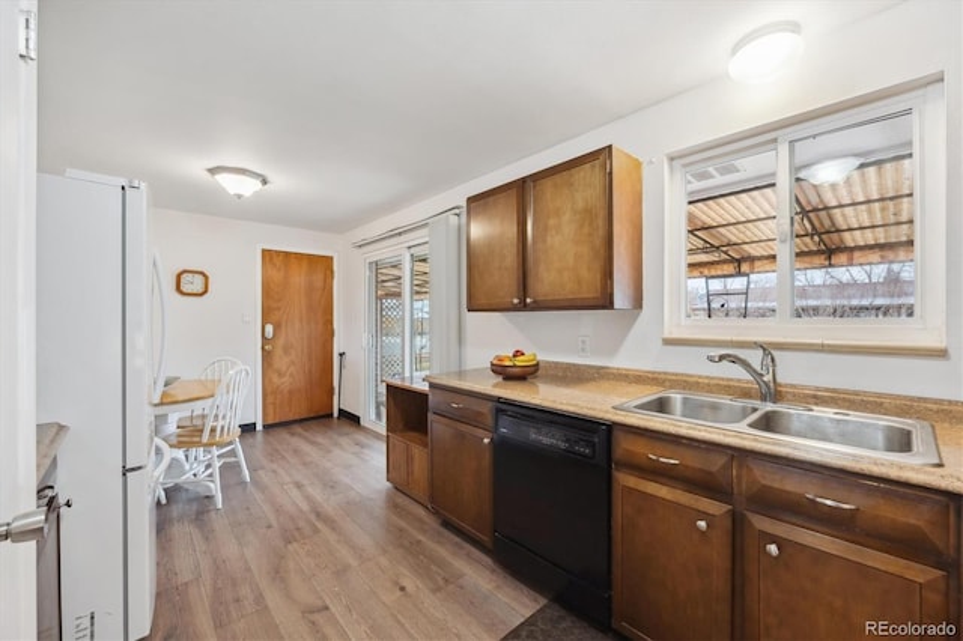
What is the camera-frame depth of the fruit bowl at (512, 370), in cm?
236.7
